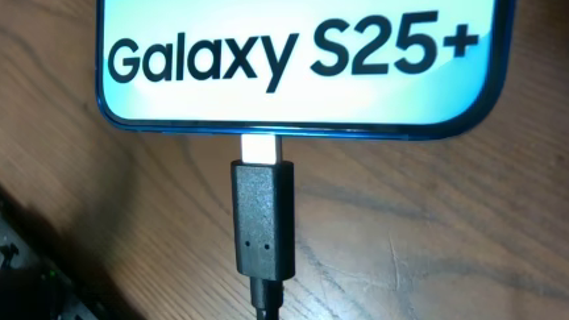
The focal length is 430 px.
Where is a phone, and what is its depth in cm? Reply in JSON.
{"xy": [356, 55], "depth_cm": 6.7}
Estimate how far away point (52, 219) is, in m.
0.419
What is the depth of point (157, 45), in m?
0.082
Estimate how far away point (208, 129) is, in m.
0.080
